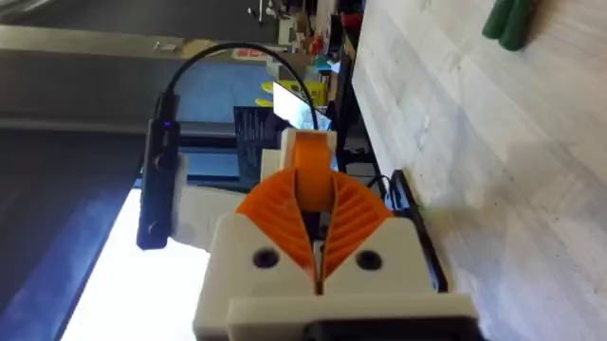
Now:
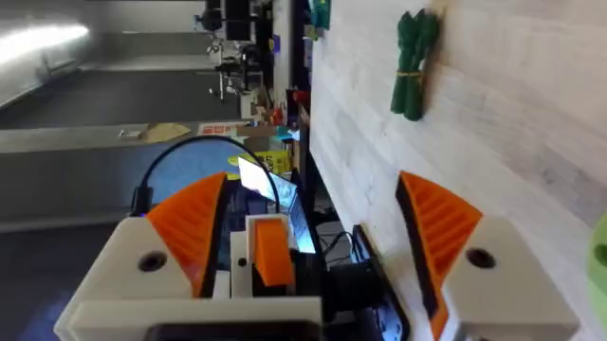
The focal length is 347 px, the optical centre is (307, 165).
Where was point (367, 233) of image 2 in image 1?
[410, 181]
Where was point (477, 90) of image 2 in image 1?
out of view
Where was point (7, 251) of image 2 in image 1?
[47, 148]
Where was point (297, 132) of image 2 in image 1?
[337, 63]
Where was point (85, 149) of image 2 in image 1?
[120, 57]
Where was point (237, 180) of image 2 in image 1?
[269, 107]
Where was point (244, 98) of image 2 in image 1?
[283, 23]
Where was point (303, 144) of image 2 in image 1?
[343, 77]
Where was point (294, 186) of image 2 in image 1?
[329, 120]
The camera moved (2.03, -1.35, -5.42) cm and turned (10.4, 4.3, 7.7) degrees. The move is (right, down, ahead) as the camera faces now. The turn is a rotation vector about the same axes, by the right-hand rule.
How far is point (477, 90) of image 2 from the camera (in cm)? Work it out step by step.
Match in image 1: out of view, so can't triangulate
Depth: about 26.4 cm
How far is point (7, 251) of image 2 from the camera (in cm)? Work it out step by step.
Match in image 1: (47, 148)
Lens distortion: small
With the camera's turn undone = (47, 148) rotated by (-10.4, -4.3, -7.7) degrees = (3, 252)
Disparity in x = 3 - 7 = -4 px, too small to triangulate
Depth: about 254.9 cm
